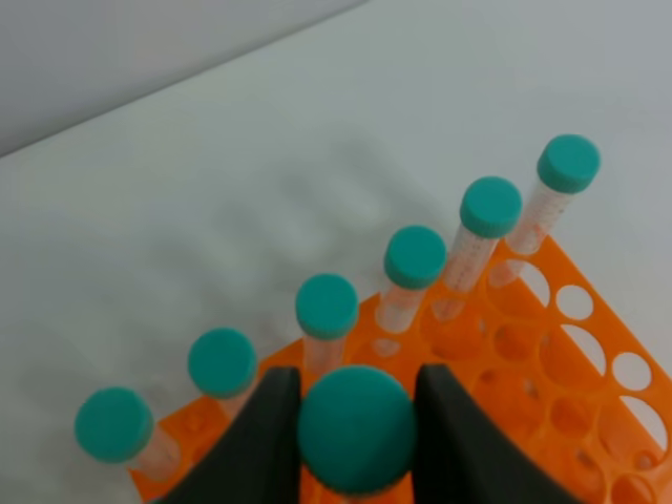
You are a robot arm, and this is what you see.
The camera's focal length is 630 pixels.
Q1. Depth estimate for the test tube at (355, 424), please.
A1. I'd say 10.8 centimeters.

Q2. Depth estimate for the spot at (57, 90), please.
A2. I'd say 35.7 centimeters.

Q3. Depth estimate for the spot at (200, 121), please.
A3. I'd say 36.5 centimeters.

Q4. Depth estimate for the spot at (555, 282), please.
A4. I'd say 29.4 centimeters.

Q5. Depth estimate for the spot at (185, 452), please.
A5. I'd say 22.8 centimeters.

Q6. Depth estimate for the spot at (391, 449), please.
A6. I'd say 10.7 centimeters.

